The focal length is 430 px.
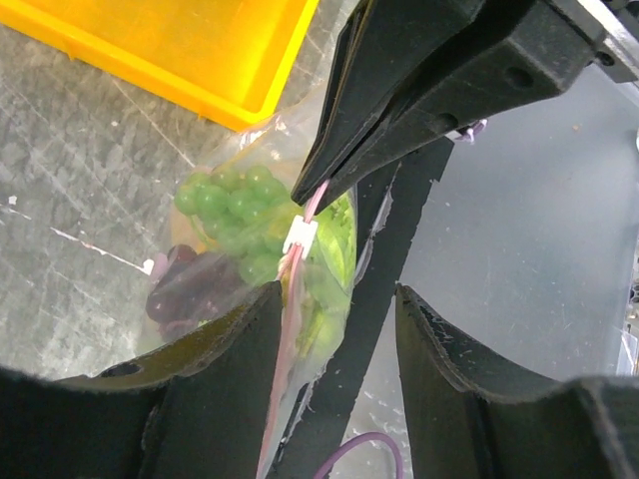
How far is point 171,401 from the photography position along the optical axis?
0.062m

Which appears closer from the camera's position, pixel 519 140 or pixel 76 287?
pixel 76 287

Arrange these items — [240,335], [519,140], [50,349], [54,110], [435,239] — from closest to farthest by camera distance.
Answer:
[240,335], [50,349], [54,110], [435,239], [519,140]

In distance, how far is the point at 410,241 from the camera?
1.701 feet

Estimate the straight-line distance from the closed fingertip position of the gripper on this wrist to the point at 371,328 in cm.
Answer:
34.5

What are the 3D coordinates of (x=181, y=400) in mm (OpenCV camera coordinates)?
(-20, 24, 66)

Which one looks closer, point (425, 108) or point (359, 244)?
point (425, 108)

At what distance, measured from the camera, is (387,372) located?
1.568 feet

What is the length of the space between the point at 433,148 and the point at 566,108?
288mm

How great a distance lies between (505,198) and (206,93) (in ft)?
1.354

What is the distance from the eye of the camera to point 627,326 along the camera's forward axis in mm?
624

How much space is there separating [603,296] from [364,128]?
0.640 m

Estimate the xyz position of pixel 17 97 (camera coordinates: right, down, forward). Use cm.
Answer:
(-27.4, -13.0, 41.5)

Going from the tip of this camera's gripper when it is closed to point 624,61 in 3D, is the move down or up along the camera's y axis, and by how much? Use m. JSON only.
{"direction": "up", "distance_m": 0.065}

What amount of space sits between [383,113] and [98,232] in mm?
354

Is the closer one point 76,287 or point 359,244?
point 76,287

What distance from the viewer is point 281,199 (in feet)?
0.876

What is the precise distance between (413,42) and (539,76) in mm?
34

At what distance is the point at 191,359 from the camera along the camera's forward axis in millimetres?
84

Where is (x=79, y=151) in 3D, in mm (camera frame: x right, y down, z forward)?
(-225, -83, 424)

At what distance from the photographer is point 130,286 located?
415 millimetres

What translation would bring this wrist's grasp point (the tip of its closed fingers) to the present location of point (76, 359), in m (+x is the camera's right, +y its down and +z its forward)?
(-0.217, 0.086, 0.241)

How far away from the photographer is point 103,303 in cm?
40.6

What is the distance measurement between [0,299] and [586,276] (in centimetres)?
70.7

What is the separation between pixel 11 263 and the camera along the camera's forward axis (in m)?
0.389

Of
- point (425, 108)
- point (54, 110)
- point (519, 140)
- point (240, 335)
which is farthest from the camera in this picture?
point (519, 140)

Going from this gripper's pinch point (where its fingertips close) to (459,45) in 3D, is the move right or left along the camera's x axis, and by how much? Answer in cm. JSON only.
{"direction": "right", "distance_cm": 3.2}
